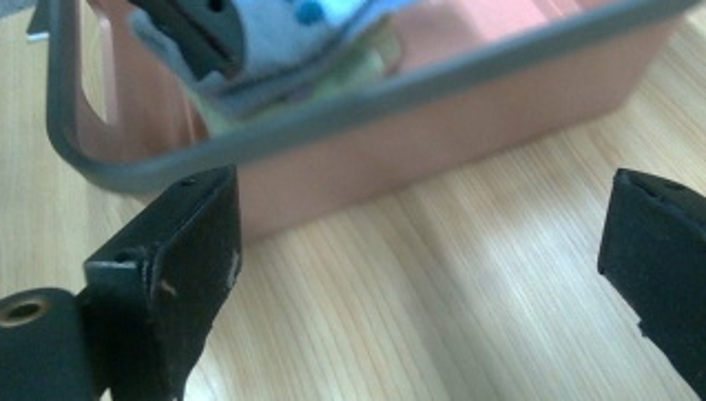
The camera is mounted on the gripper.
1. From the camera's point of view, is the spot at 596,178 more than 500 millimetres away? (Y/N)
N.
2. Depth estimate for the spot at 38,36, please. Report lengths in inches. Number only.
12.9
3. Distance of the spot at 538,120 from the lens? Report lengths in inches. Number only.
8.7
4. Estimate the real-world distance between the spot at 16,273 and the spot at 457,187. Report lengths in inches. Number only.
8.8
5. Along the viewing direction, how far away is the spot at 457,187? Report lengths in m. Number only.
0.235
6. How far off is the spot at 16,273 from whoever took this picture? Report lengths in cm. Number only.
24.7
